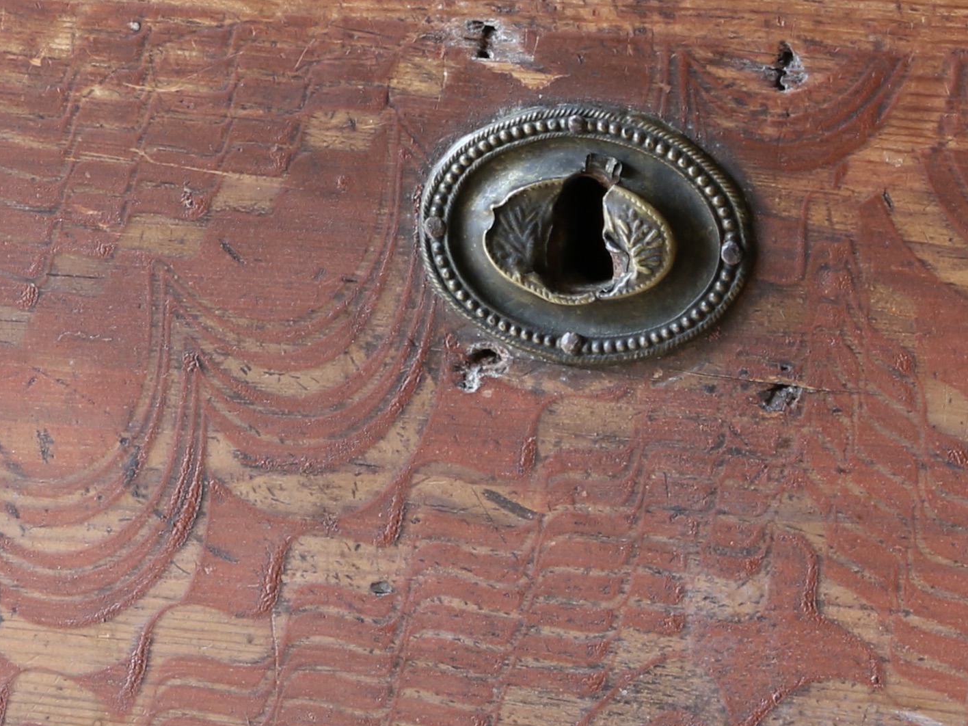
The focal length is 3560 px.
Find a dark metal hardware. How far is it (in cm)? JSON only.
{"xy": [585, 234], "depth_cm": 67.8}
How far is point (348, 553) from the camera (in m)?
0.69
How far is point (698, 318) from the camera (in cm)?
66.2
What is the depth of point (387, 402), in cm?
67.9
